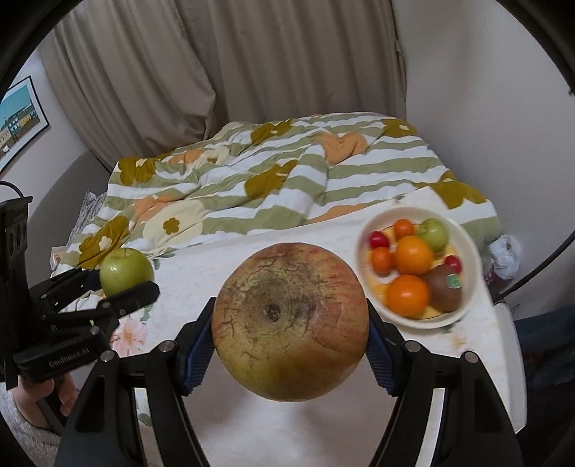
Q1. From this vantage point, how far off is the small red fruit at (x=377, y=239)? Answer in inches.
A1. Approx. 11.7 inches

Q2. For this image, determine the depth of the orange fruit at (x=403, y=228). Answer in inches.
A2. Approx. 11.5 inches

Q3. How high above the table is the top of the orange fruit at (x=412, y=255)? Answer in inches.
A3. Approx. 2.4 inches

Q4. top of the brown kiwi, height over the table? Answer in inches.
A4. Approx. 2.0 inches

